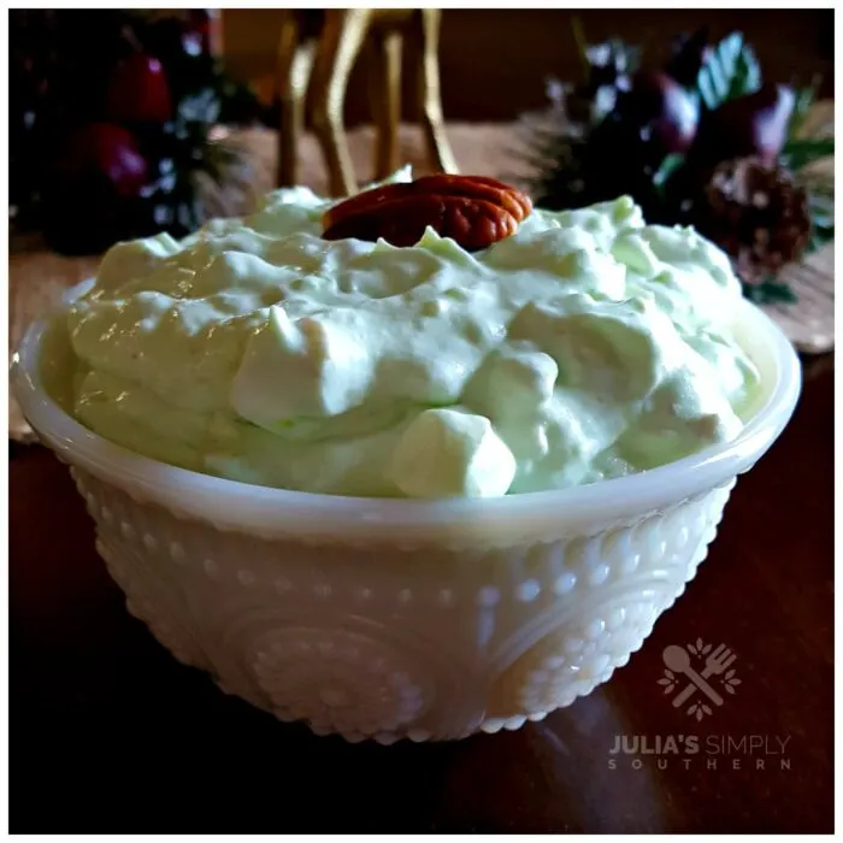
The estimated width of the pine cone at (x=755, y=217) is 29 mm.
The camera is separated from the pecan half garnish at (x=431, y=208) by 254 mm.
The distance from the camera to the white milk glass bowl at (x=404, y=571) is 220 mm.
The z-distance from the camera to the pine cone at (x=755, y=217) is 360 mm.
The maximum extent of the pecan half garnish at (x=431, y=208) is roughly 36 mm.
